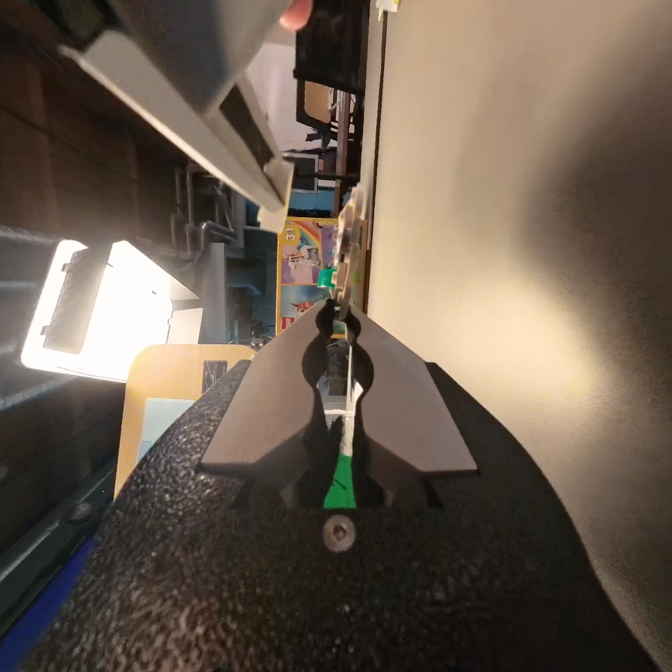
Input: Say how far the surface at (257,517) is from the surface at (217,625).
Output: 14 mm
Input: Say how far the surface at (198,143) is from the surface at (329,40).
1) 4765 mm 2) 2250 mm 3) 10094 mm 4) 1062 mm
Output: 2
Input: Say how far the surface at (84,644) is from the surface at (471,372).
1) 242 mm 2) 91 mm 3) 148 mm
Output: 3
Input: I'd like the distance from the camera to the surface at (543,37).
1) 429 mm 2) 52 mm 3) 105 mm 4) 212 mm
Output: 3
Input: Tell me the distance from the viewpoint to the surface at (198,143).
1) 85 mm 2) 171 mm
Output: 1
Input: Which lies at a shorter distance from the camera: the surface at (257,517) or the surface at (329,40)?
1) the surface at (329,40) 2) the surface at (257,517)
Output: 2
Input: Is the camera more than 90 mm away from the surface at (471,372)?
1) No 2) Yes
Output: 2
